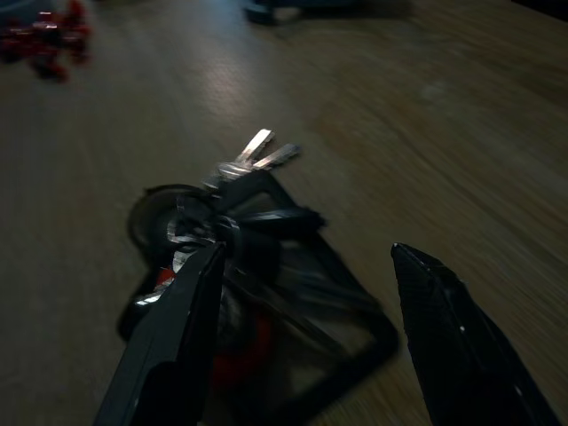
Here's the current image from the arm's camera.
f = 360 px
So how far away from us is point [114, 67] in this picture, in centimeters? 29.7 centimeters
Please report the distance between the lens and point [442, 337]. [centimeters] 7.8 centimeters
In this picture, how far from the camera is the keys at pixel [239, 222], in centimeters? 15.1 centimeters
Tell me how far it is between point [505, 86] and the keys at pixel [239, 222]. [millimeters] 192 millimeters
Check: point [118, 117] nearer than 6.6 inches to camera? no
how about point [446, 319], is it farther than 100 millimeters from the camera no
